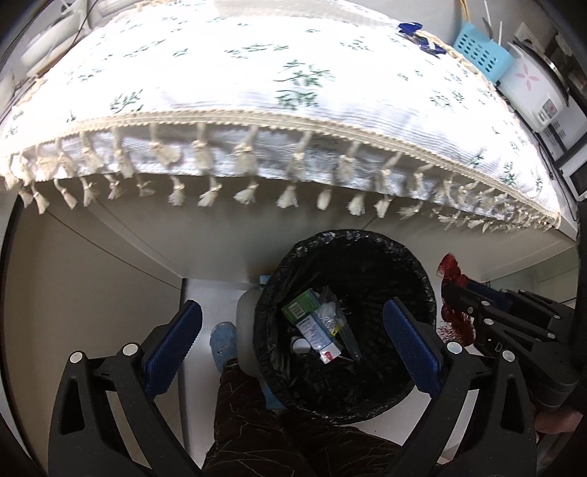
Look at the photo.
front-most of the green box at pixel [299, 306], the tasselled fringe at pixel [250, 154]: tasselled fringe
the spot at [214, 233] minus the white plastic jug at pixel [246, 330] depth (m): -0.27
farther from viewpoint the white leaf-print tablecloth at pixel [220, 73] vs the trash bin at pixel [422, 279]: trash bin
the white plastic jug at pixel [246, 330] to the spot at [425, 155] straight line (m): 0.63
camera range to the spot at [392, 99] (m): 0.11
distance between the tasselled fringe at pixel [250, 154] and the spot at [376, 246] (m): 0.25
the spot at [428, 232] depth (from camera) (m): 0.31
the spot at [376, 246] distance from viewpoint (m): 0.32
